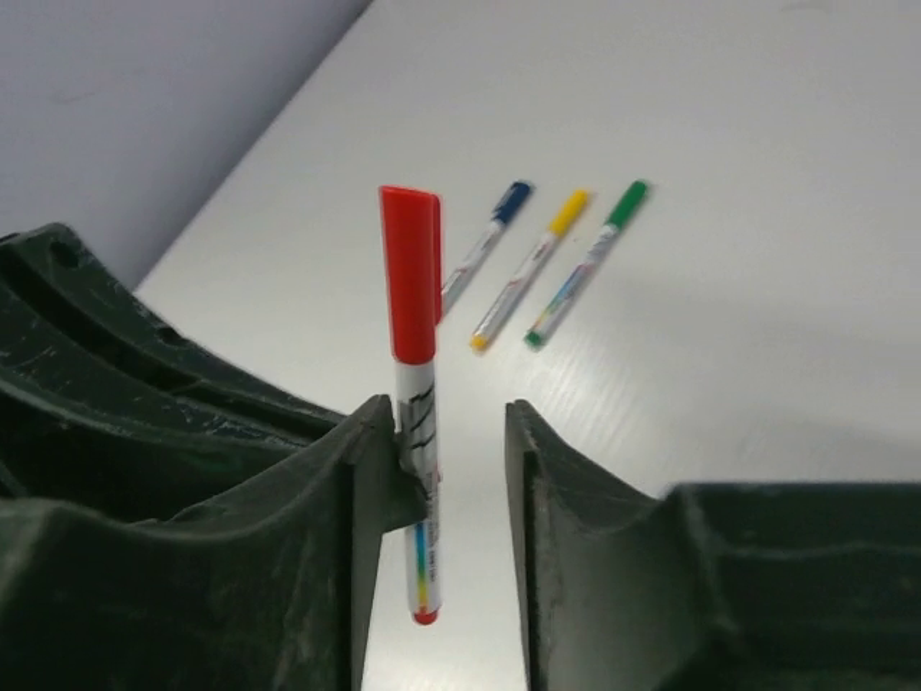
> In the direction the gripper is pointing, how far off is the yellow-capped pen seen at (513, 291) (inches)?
7.8 inches
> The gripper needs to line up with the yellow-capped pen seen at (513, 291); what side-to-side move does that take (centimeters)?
3.2 centimeters to the right
